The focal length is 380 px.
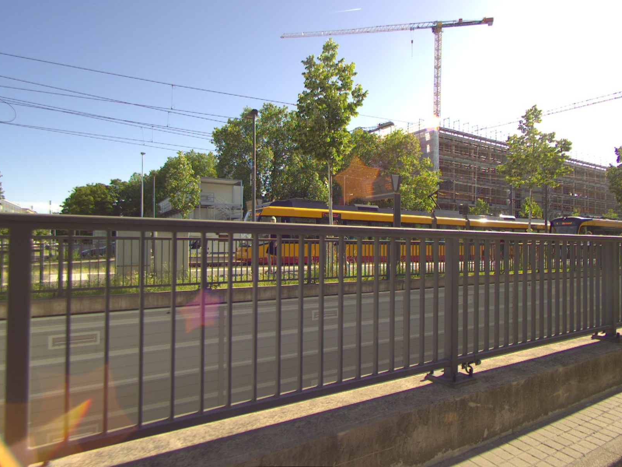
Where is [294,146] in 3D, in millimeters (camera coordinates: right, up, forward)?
(-461, 2349, 10767)

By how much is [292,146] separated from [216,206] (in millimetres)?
36191

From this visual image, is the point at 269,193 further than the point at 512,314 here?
Yes

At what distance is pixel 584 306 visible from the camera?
12.5ft

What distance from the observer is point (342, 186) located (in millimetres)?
51988

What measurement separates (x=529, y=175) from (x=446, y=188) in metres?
52.6

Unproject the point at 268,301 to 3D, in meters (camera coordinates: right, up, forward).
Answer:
(-0.90, -1.38, 8.05)

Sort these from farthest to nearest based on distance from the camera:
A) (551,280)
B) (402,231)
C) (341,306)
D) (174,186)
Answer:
(174,186), (341,306), (551,280), (402,231)

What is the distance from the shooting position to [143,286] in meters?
7.78

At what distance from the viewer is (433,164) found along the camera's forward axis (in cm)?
6429

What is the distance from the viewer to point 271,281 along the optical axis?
27.2ft

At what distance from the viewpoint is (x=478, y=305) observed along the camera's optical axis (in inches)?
474

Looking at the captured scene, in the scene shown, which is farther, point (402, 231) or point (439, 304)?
point (439, 304)

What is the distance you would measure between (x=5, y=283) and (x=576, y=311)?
30.0ft

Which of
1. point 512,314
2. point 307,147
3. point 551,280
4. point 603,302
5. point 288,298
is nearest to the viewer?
point 551,280

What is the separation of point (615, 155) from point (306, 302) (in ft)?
72.5

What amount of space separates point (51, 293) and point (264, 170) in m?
55.5

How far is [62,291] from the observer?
266 inches

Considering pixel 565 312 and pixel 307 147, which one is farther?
pixel 307 147

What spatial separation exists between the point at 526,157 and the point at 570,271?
14.5 metres

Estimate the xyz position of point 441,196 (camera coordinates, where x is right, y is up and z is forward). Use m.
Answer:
(22.61, 6.17, 67.63)

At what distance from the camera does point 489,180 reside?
75959 millimetres

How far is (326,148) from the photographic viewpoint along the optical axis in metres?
9.99
